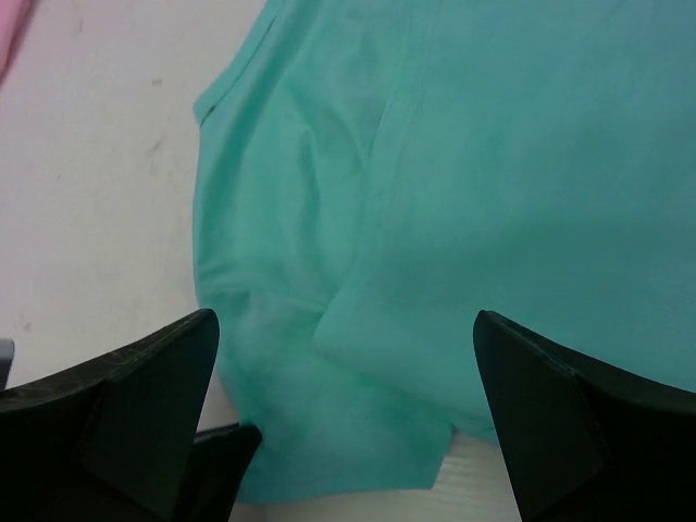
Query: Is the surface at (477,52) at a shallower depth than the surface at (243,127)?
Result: Yes.
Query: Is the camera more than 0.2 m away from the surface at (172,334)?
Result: No.
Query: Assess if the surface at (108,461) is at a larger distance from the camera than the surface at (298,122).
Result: No.
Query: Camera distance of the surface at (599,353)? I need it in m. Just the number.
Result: 0.207
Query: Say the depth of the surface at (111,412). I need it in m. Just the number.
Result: 0.084
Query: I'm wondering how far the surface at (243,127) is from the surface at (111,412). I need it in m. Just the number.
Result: 0.248
